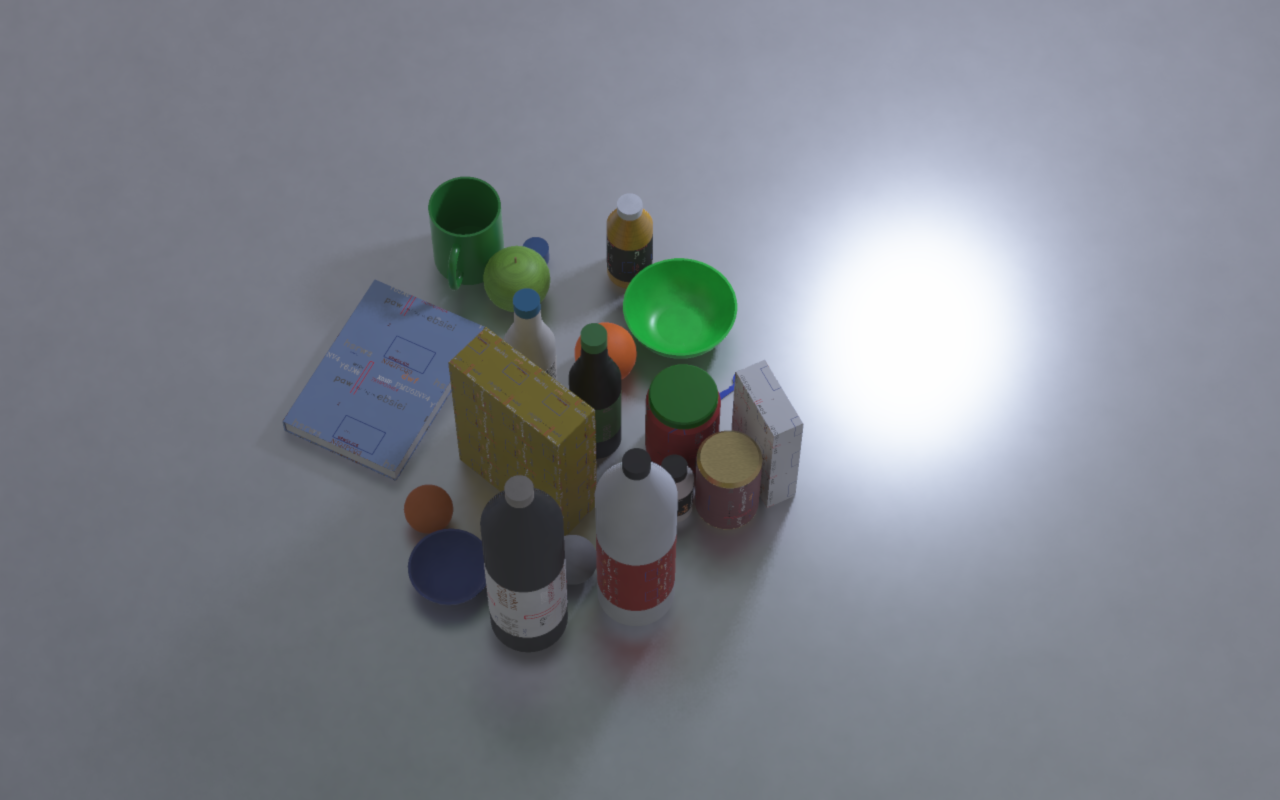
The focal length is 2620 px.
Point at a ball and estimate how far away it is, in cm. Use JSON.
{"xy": [428, 508], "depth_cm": 297.9}
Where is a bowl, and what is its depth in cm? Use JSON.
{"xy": [680, 307], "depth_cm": 317.2}
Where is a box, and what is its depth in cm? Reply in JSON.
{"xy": [523, 425], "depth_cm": 285.2}
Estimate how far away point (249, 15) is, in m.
3.40
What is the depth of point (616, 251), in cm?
312.7
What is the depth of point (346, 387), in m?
3.09
